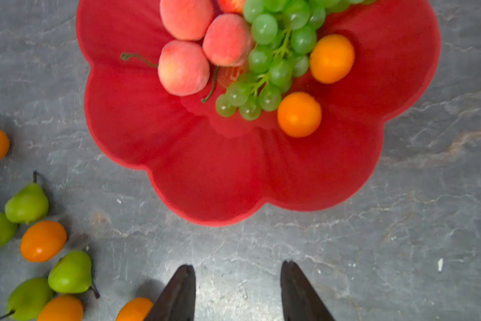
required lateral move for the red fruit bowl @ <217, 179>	left
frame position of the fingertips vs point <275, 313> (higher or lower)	higher
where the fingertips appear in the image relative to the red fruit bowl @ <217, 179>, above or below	below
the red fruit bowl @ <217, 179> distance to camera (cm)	18
